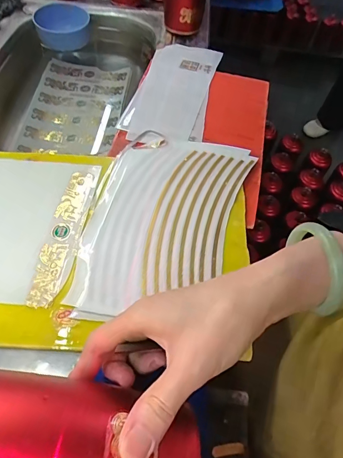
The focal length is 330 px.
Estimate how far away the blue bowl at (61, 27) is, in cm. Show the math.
Edges: (32, 21), (90, 21)
Physical span ≈ 12.1 cm
Span in pixels = 90 - 32 = 58 px
Distance from the camera = focal length * physical span / span in pixels = 330 * 12.1 / 58 = 68.8 cm
